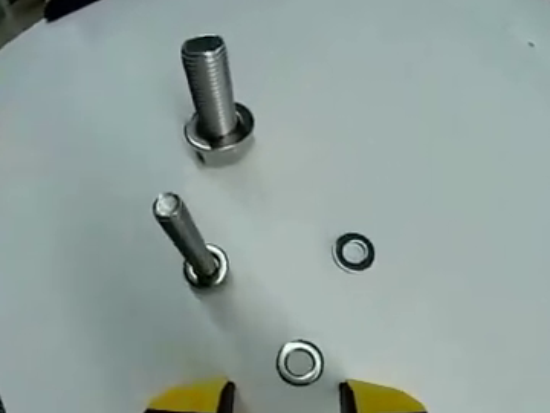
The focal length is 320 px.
Before I do anything, I need to know how wide the silver washer at pixel 300,363 is. Answer in a sentence.
=> It's about 2.0 centimeters across.
What's the camera depth reading for the silver washer at pixel 300,363? Answer in a sentence.
=> I'd say 12.9 centimeters.
For the log: distance between the thin threaded stud at pixel 184,240 and the thick stud at pixel 214,100? Tell me briefly.
=> Just about 7.1 centimeters.
Depth estimate for the white table at pixel 483,106, please. Tell me briefly.
=> Close to 19.1 centimeters.
depth from camera for the thick stud at pixel 214,100
Answer in a sentence.
=> I'd estimate 13.5 centimeters.
